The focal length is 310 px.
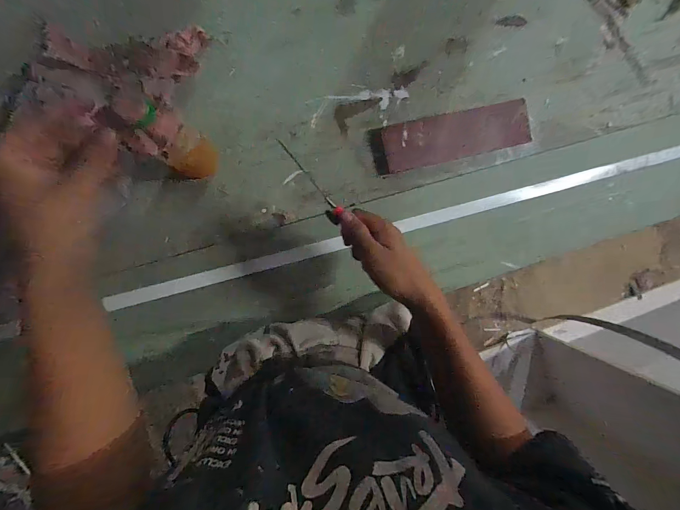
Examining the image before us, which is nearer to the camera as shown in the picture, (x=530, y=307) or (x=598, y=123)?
(x=598, y=123)

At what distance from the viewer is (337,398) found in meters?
0.281

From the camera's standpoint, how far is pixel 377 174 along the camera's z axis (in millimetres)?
503

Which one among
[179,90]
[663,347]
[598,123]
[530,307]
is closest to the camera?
[179,90]

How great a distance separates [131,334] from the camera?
413 mm

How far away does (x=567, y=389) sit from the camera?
1.305m

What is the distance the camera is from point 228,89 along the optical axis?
0.460 meters

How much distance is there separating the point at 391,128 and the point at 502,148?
0.203m

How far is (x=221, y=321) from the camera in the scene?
1.583 ft

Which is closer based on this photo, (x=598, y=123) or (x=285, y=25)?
(x=285, y=25)

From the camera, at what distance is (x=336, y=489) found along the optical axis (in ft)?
0.660

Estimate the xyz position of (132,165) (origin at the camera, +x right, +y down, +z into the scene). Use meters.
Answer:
(-0.271, -0.117, 0.410)

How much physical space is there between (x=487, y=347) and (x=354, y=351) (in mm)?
1370

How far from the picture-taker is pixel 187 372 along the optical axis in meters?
0.451

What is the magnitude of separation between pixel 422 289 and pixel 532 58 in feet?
1.576

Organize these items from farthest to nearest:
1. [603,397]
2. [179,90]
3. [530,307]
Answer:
[530,307], [603,397], [179,90]

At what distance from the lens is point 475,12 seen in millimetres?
510

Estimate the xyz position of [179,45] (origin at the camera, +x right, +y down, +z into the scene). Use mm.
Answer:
(-224, -291, 438)

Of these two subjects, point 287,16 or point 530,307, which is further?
point 530,307

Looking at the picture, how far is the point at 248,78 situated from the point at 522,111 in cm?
43.9

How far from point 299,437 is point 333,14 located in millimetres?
570

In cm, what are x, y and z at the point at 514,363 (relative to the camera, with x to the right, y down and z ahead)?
(82.2, 51.1, 148.3)

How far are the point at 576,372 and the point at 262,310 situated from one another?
4.516 feet
